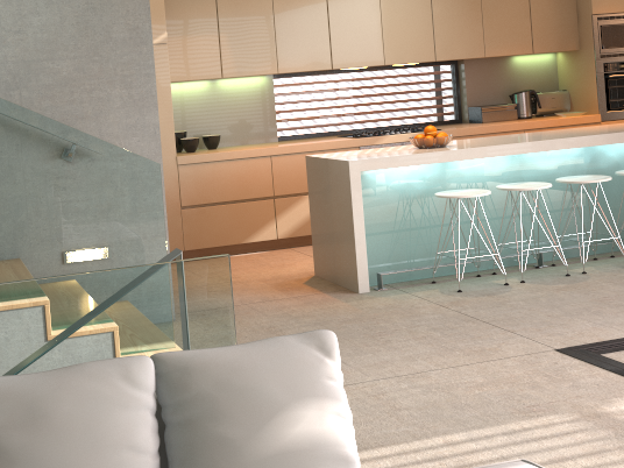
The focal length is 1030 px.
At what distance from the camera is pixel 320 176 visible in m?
7.50

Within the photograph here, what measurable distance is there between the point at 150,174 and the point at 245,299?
7.11 ft

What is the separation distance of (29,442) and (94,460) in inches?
5.8

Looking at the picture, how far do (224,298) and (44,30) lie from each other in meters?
3.61

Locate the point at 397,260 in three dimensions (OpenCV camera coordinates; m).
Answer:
(0.59, 0.17, 7.40)

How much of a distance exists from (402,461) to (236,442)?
1.82m

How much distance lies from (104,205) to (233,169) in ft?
12.4

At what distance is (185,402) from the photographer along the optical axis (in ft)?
8.02

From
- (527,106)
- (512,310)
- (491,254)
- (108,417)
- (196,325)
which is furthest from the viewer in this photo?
(527,106)

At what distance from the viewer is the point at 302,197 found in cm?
910

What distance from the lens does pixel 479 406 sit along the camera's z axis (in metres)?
4.72

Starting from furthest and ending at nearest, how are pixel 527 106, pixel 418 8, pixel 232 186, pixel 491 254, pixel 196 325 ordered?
pixel 527 106 > pixel 418 8 > pixel 232 186 > pixel 491 254 > pixel 196 325

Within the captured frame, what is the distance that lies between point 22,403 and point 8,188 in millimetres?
2805

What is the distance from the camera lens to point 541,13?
10045 millimetres

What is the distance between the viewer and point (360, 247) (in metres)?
7.10

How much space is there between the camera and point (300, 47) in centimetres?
918

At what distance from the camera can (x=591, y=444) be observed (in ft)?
13.9

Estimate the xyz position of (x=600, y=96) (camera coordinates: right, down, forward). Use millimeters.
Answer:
(2755, -1336, 10117)

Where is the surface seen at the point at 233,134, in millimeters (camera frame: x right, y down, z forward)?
(-720, -912, 9445)

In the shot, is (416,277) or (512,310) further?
(416,277)

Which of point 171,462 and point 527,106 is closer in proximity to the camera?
point 171,462

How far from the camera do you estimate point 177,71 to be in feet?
28.8

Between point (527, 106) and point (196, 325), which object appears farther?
point (527, 106)
